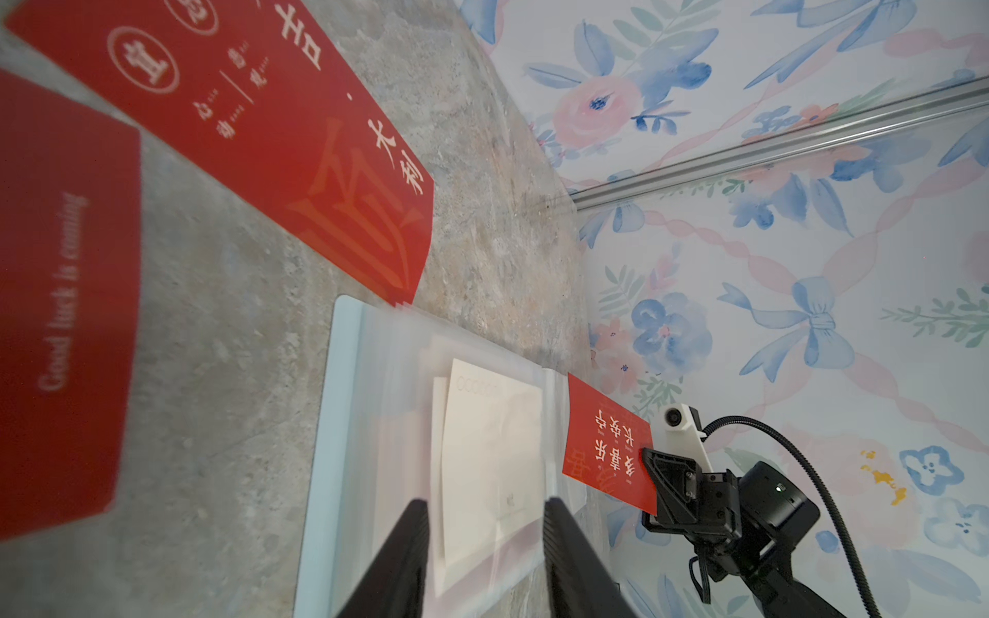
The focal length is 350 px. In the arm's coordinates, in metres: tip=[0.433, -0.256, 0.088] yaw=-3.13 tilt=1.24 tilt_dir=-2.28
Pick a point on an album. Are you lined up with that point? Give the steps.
Album: at (343, 428)
Going straight down, the gripper lands at: (312, 493)
Offset right in the picture ≈ 0.010 m
Offset up in the picture ≈ 0.022 m
Picture right, in the arm's axes = (cos(yaw), sin(yaw)) = (cos(-3.13), sin(-3.13)) = (-1.000, -0.012)
Picture up, in the arm's axes = (-sin(yaw), cos(yaw)) = (0.012, -1.000)
Move = offset right × picture right + offset up × picture up = 0.010 × (-1.000, -0.012) + 0.022 × (0.012, -1.000) = (-0.010, -0.022) m
Goal = tip + move = (0.433, -0.256) + (-0.010, -0.022) = (0.423, -0.278) m
Length of the move = √((-0.010)² + (-0.022)²) = 0.024 m
Lined up (within 0.02 m)? 0.024 ≥ 0.02, so no
